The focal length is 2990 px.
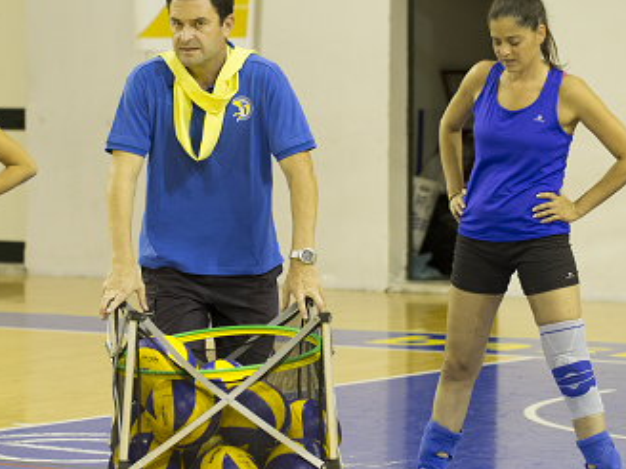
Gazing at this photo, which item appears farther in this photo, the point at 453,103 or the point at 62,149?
the point at 62,149

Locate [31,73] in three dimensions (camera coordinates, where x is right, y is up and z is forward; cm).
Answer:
(-336, 193, 3562)

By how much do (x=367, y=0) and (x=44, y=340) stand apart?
9528 millimetres

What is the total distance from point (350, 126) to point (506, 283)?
21081 millimetres

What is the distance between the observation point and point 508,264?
1132 cm

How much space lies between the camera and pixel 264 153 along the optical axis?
31.6 ft

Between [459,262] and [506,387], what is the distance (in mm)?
7342

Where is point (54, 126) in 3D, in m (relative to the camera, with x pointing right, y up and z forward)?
(-3.06, 1.28, 35.35)

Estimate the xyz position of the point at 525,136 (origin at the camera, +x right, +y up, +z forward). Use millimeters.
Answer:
(791, 366, 11154)

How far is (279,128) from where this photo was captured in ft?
30.7

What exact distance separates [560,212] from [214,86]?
212cm

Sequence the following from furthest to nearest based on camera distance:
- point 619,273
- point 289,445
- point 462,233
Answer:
1. point 619,273
2. point 462,233
3. point 289,445

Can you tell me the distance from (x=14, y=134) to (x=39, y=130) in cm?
134

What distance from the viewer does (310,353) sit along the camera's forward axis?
8.82 m

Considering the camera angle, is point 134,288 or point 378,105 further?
point 378,105

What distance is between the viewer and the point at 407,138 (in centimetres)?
3294

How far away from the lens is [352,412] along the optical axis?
17.0 metres

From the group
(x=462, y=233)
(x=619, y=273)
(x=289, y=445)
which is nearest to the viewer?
(x=289, y=445)

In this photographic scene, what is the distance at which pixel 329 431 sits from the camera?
8788 mm

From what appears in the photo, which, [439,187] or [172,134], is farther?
[439,187]

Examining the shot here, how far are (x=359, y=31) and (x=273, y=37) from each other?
126cm

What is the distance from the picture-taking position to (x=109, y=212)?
9.33 m

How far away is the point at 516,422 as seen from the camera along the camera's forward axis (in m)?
16.3
